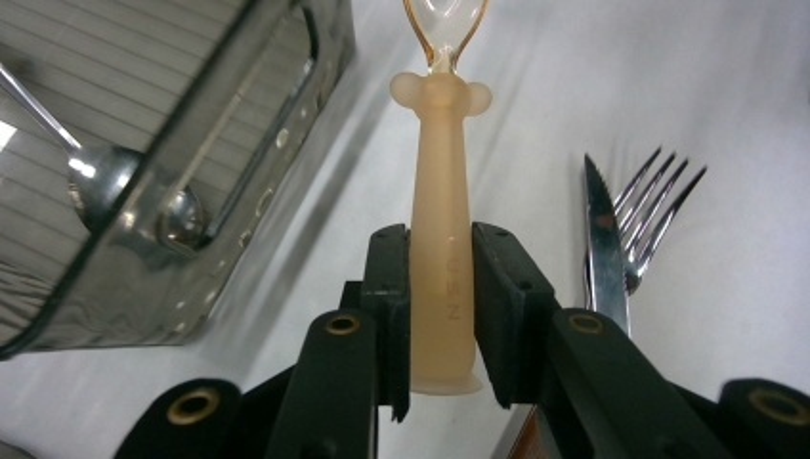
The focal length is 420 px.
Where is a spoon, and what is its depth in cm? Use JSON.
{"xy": [102, 167], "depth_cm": 16.6}
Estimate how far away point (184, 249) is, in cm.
12.2
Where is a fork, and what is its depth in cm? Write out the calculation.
Position in the image: (639, 240)
Edges: (616, 201), (666, 230)
Apparent span = √((666 − 616)² + (230 − 201)²) = 58 px
Actual span ≈ 2.3 cm
Distance = focal length × actual span / apparent span = 420 × 2.3 / 58 = 16.7 cm
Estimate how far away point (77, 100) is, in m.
0.179
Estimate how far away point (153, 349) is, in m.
0.155
